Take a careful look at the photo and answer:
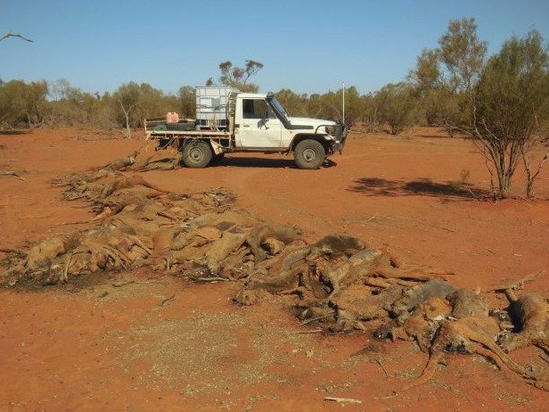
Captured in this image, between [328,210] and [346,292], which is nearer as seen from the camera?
[346,292]

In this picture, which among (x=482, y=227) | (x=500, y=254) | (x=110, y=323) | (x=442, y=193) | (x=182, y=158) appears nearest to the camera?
(x=110, y=323)

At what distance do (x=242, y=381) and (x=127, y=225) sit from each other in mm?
4685

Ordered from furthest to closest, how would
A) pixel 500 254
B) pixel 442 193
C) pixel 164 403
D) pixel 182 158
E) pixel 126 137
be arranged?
pixel 126 137 > pixel 182 158 > pixel 442 193 > pixel 500 254 > pixel 164 403

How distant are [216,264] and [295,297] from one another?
1.41 m

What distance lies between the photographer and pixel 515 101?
10.0m

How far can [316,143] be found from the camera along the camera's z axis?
14922mm

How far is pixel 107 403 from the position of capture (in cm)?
371

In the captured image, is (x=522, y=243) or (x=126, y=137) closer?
(x=522, y=243)

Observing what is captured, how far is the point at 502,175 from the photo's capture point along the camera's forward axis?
10.5 m

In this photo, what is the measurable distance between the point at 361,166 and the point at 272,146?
10.9ft

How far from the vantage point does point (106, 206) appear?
9923 millimetres

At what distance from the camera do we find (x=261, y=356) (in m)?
4.37

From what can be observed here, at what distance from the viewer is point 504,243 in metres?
7.53

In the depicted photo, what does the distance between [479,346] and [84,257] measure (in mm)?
5040

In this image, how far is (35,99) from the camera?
36.2 m

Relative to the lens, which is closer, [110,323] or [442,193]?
[110,323]

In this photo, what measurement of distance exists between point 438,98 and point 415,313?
28.9 metres

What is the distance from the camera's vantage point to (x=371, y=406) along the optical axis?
3.60 meters

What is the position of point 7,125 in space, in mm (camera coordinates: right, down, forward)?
(-18358, -5551, 33755)

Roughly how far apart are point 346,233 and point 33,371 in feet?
16.8

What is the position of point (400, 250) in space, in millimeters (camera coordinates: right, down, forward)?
(1871, 654, 7159)

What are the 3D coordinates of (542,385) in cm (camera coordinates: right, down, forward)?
(208, 140, 373)
